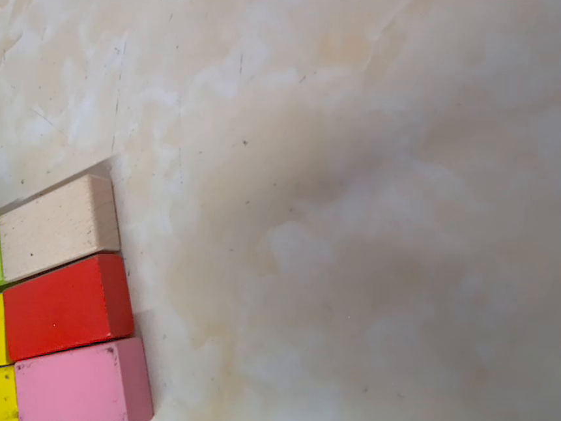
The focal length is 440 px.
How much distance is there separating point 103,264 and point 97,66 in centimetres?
8.9

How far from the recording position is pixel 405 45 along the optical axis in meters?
0.146

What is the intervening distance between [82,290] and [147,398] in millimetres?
46

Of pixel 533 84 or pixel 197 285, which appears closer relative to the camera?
pixel 533 84

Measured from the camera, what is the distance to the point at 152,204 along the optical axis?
0.170 m

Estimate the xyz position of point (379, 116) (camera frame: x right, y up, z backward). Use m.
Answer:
(0.028, 0.026, -0.146)

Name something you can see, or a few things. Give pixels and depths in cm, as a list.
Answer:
- red block (66,306): 16.1 cm
- pink block (79,388): 15.4 cm
- tan block (58,225): 16.9 cm

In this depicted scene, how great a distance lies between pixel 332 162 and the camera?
14.9cm

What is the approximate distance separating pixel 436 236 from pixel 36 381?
0.156 m

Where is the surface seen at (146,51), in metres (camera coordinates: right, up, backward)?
(-0.058, 0.063, -0.181)

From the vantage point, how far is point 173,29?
0.177m

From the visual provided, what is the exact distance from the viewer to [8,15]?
0.716 feet

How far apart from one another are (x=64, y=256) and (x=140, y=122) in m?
0.061

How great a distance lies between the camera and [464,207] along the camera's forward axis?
136mm

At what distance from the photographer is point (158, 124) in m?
0.174

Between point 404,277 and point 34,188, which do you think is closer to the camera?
point 404,277

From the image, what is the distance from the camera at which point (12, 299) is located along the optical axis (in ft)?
0.568

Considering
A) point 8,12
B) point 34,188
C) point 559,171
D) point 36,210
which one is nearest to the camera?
point 559,171
